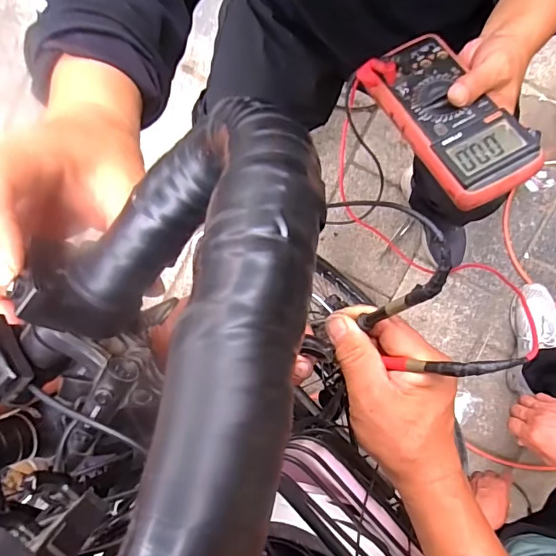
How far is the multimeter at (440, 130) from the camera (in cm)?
42.8
